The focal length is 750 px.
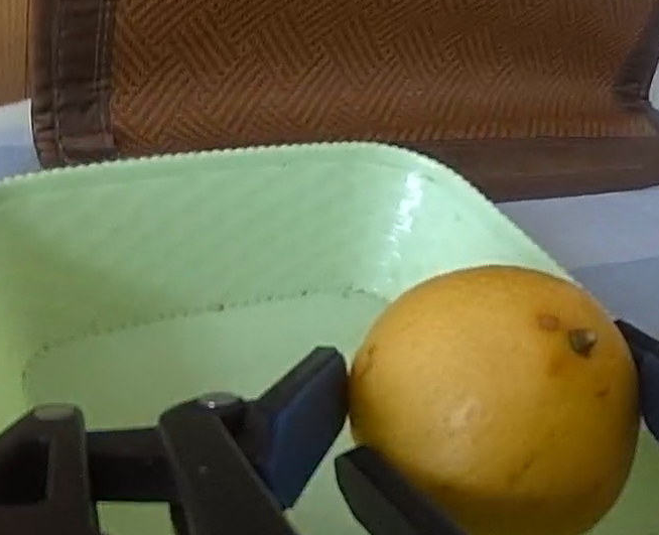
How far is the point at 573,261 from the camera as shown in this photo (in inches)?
12.80

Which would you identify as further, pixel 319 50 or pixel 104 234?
pixel 319 50

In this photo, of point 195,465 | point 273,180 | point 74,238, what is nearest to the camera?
point 195,465

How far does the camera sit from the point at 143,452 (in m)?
0.100

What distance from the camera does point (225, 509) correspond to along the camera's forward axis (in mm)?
80

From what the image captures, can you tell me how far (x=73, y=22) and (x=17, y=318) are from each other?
0.145 m

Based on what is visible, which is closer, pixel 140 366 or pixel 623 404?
pixel 623 404

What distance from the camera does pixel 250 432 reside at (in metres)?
0.111

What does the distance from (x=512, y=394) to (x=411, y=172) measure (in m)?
0.141

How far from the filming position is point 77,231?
217mm

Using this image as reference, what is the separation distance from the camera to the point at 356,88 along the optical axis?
0.375m

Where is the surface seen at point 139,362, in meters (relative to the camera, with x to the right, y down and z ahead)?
(-0.061, 0.030, 0.231)

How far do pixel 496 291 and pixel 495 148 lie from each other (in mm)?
259

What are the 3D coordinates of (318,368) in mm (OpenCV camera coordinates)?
(-2, 18, 136)

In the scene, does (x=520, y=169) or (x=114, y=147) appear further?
(x=520, y=169)

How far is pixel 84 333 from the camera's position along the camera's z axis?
0.232m

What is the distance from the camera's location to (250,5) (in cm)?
32.3

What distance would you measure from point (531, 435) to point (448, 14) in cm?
29.4

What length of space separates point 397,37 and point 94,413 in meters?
0.245

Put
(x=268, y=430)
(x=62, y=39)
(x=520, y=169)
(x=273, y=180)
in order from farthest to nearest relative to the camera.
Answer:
(x=520, y=169), (x=62, y=39), (x=273, y=180), (x=268, y=430)

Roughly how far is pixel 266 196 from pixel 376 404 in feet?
0.397

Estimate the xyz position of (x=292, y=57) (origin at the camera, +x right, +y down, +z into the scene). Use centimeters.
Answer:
(-2.0, -9.9, 35.3)

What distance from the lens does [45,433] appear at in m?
0.095
